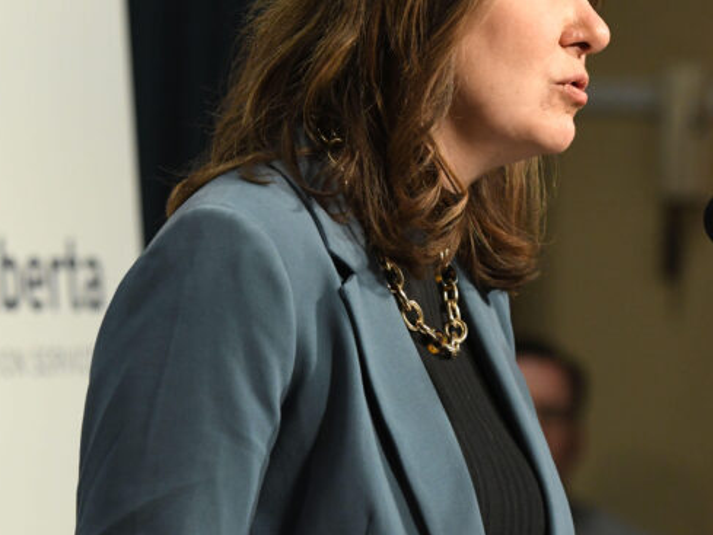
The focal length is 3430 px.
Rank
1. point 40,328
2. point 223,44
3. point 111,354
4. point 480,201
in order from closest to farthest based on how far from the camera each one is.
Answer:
point 111,354 → point 480,201 → point 40,328 → point 223,44

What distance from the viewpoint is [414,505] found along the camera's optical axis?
117 inches

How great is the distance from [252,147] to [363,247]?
0.16m

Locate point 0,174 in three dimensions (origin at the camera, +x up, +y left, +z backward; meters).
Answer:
(0.16, 0.59, -5.70)

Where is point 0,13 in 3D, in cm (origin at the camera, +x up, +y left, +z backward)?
(43, 60, -580)

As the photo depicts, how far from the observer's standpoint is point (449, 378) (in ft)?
10.9

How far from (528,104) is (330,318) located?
388mm

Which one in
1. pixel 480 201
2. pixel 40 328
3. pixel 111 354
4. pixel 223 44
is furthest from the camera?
pixel 223 44

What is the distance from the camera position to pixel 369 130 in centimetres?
320

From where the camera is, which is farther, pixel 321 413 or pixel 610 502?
pixel 610 502

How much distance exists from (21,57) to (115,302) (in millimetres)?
2994

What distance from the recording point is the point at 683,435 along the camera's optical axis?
10192 millimetres

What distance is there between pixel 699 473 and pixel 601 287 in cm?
79

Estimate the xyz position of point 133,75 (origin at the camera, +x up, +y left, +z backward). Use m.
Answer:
(0.50, 0.58, -8.84)

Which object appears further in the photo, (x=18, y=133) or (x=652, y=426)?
(x=652, y=426)

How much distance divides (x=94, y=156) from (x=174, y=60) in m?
2.98

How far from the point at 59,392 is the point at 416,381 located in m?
2.79

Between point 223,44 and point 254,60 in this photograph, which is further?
point 223,44

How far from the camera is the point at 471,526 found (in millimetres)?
3012

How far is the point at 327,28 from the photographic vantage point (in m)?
3.23

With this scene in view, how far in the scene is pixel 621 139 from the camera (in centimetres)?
1057

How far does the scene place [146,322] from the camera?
283cm

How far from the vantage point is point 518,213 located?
3.83m
